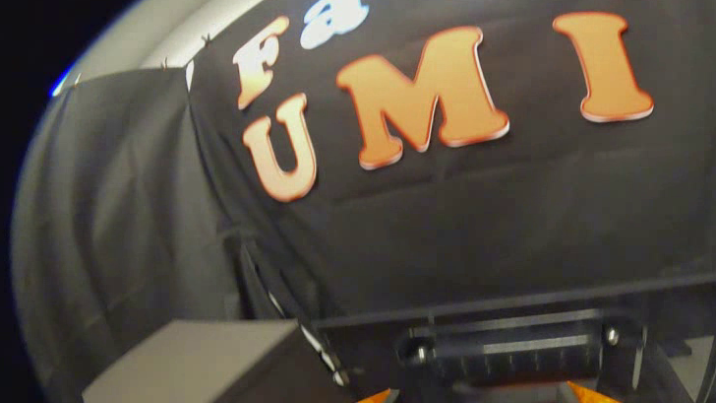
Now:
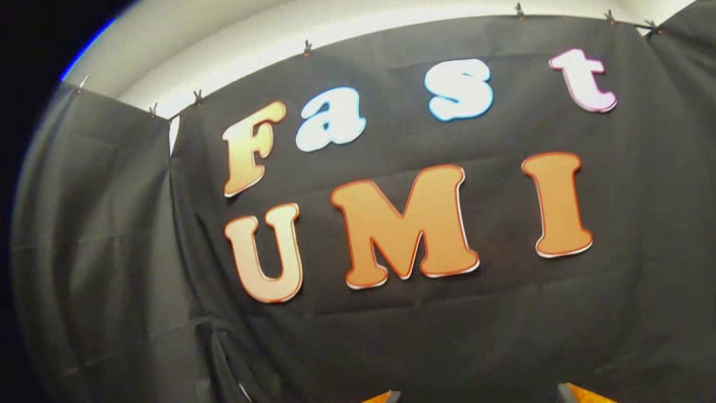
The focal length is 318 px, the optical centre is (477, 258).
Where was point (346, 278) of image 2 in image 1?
[359, 157]
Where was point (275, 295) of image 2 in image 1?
[294, 190]
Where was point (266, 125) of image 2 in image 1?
[271, 39]
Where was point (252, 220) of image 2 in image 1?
[265, 121]
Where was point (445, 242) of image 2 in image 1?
[465, 105]
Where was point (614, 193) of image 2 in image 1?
[668, 56]
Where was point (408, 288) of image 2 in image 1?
[429, 162]
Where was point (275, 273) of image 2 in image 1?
[291, 167]
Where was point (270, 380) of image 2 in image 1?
[305, 286]
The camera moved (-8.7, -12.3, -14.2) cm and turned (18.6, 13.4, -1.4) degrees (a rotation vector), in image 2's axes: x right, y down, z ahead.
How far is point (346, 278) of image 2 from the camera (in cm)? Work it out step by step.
Same point in image 1: (359, 157)
Lens distortion: too large to triangulate
Depth ≈ 83.8 cm
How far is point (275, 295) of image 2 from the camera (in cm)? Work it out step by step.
Same point in image 1: (294, 190)
Lens distortion: too large to triangulate
Depth ≈ 83.1 cm
